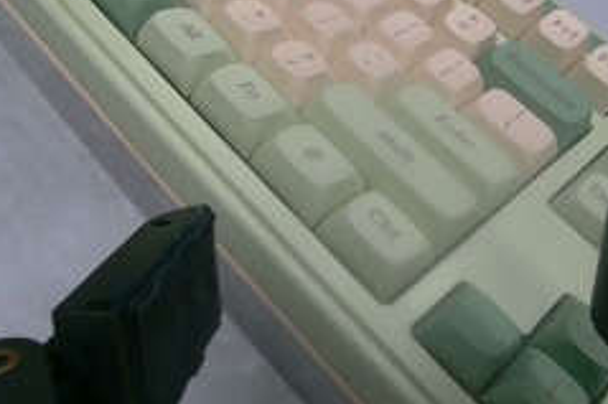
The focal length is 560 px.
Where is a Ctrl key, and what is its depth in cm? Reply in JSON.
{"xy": [377, 242], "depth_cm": 11.9}
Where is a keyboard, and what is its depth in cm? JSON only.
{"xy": [349, 85], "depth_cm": 14.3}
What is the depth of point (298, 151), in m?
0.127
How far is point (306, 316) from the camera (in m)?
0.120
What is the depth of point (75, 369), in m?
0.065
